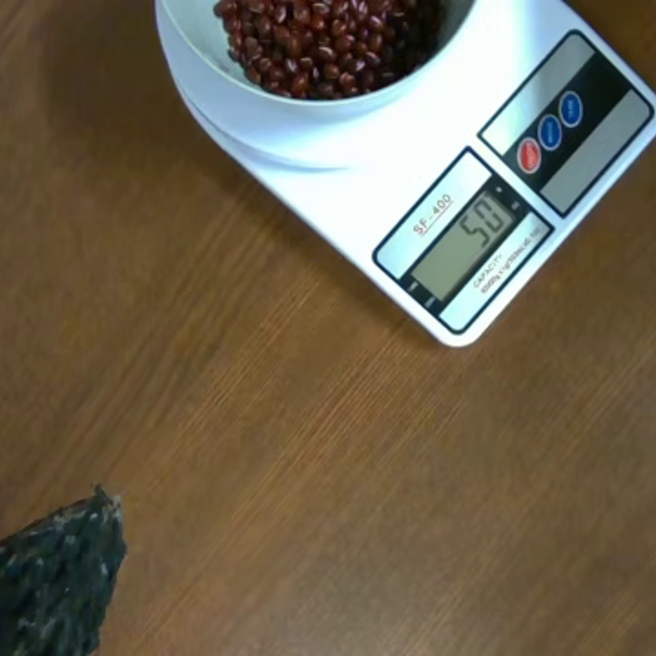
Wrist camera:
Quick one: fingertip distance to the scale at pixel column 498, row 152? In millimeters, please. A rough figure will do.
Answer:
213 mm
